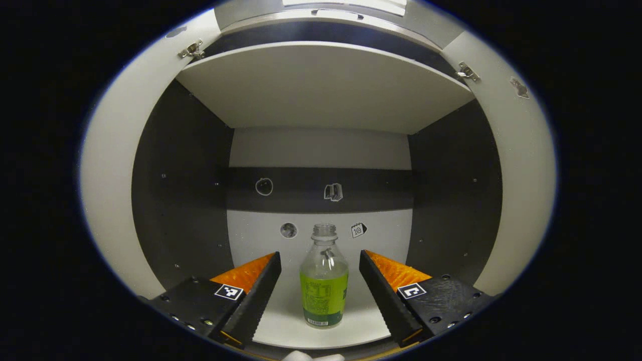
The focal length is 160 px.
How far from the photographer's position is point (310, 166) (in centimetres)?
36.2

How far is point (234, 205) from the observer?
332 mm

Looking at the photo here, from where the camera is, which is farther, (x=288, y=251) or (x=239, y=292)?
(x=288, y=251)

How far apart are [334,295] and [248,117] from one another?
1.238 feet

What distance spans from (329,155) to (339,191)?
97 millimetres

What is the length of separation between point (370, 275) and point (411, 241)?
1.125 feet

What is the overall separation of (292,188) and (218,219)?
0.610ft

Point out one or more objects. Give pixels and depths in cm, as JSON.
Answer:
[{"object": "bottle", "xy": [324, 278], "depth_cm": 14.5}]

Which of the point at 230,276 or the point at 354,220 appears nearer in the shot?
the point at 230,276

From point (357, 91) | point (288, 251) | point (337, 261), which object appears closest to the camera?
point (337, 261)

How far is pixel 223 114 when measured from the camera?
253mm

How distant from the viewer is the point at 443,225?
26.0 centimetres

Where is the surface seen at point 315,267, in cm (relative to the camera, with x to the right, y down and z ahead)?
(-1.0, 10.5, 15.7)

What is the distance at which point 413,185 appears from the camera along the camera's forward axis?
390 mm

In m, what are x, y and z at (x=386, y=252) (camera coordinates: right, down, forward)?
(0.165, 0.210, 0.374)

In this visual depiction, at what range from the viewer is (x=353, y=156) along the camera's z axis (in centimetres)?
37.7

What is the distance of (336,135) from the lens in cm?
37.6

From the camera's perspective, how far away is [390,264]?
113 millimetres
